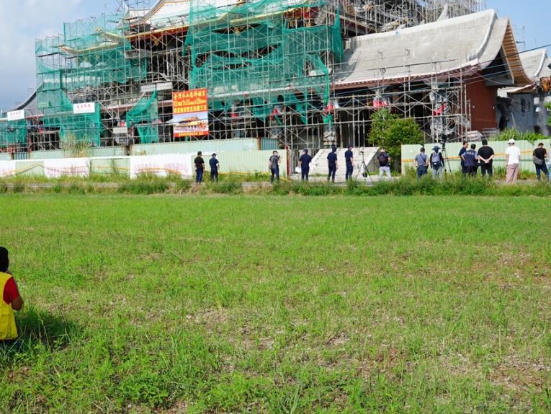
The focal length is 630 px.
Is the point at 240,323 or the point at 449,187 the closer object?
the point at 240,323

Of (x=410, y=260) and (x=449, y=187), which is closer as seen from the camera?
(x=410, y=260)

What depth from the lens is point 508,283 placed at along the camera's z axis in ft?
23.5

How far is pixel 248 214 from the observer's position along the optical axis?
583 inches

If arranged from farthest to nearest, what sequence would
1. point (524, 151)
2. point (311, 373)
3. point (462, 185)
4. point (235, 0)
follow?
point (235, 0) > point (524, 151) > point (462, 185) > point (311, 373)

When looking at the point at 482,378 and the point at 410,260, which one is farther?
the point at 410,260

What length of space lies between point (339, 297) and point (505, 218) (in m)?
7.68

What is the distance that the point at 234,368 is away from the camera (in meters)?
4.53

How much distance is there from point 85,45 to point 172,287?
151ft

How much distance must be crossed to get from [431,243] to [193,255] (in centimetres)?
364

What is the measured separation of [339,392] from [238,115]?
1543 inches

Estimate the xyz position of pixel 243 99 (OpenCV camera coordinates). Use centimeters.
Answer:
(-223, -728, 4210)

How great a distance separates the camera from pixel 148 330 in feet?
17.4

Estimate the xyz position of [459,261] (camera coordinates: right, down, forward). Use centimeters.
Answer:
(235, 69, 846)

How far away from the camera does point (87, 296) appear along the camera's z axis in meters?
6.56

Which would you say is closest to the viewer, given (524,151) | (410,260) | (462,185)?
(410,260)

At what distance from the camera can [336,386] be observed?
165 inches

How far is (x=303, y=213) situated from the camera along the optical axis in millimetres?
14989

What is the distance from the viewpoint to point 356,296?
6.48 m

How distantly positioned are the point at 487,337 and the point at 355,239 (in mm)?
5090

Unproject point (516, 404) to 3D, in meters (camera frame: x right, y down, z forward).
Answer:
(1.44, 1.19, 4.03)

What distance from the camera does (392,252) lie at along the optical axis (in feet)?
29.9

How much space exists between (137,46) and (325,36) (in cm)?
1589
